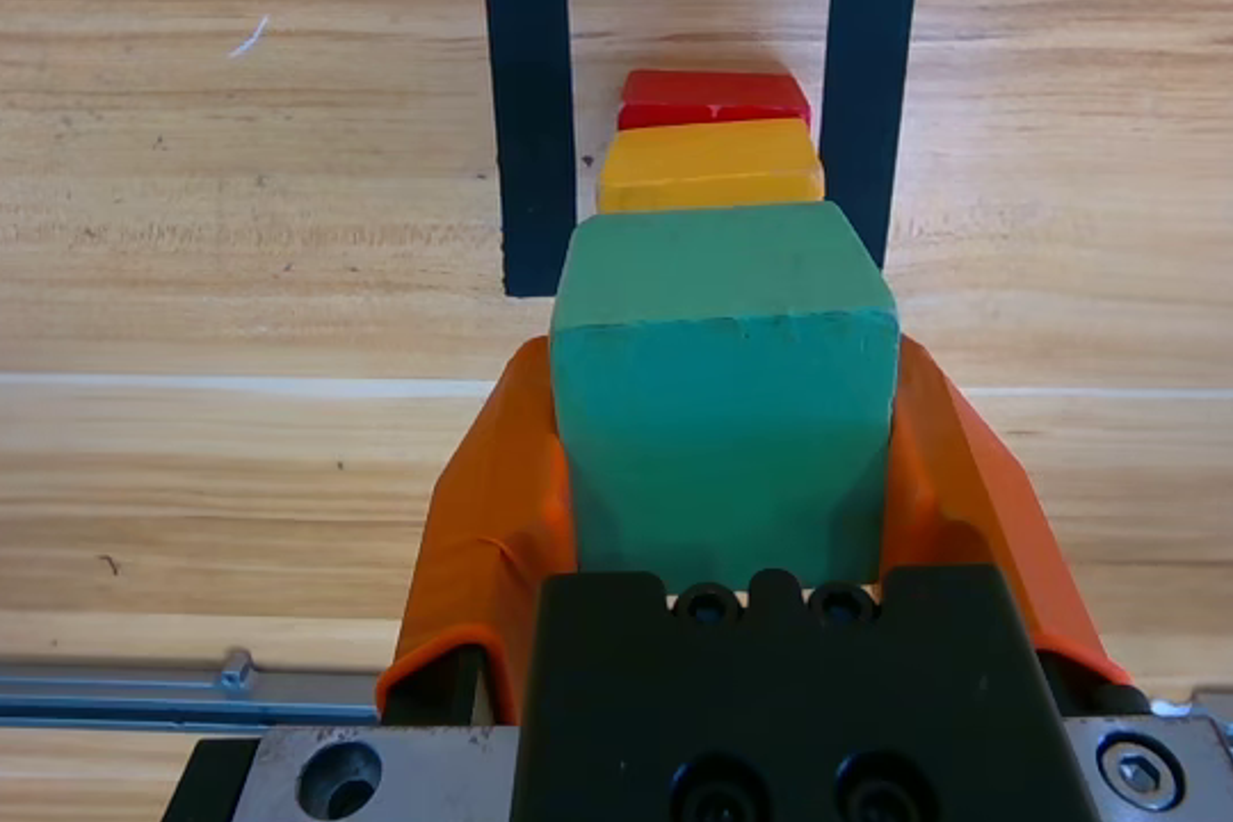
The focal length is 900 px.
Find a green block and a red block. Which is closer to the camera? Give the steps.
Green block: at (718, 373), depth ≈ 11.1 cm
Red block: at (713, 99), depth ≈ 19.0 cm
Comparison: 11.1 < 19.0
Closer: green block
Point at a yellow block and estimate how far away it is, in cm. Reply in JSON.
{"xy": [708, 170], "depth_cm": 15.6}
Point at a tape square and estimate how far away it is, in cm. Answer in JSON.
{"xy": [535, 78], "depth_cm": 22.2}
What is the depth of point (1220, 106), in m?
0.220
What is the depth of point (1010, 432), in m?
0.260
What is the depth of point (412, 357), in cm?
25.6
